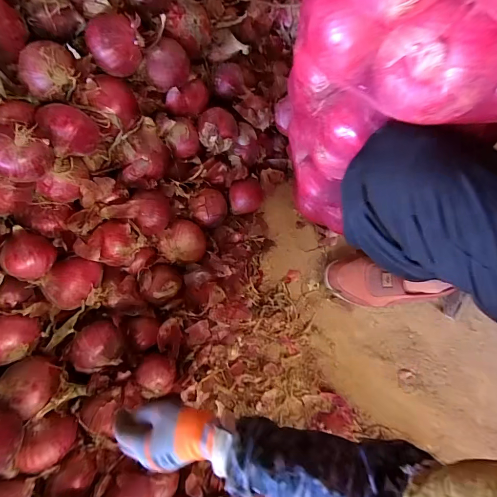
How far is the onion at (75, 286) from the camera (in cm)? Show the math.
Opposite edges: (97, 262), (57, 308)
Physical span ≈ 10.1 cm
Span in the image = √((97 - 57)² + (308 - 262)²) = 61 px
Focal length ≈ 330 px
Depth = focal length × physical span / span in the image = 330 × 10.1 / 61 = 54.6 cm
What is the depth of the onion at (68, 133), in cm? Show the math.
Opposite edges: (38, 126), (98, 126)
Physical span ≈ 8.8 cm
Span in the image = 98 - 38 = 60 px
Depth = focal length × physical span / span in the image = 330 × 8.8 / 60 = 48.4 cm
